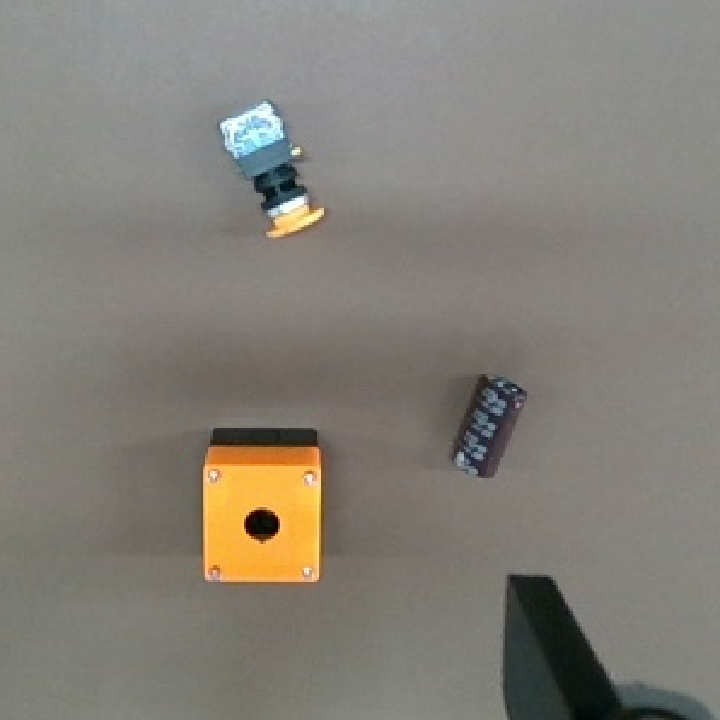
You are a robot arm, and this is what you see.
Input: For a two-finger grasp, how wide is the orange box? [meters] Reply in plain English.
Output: The orange box: about 0.071 m.
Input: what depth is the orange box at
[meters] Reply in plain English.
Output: 0.570 m or so.
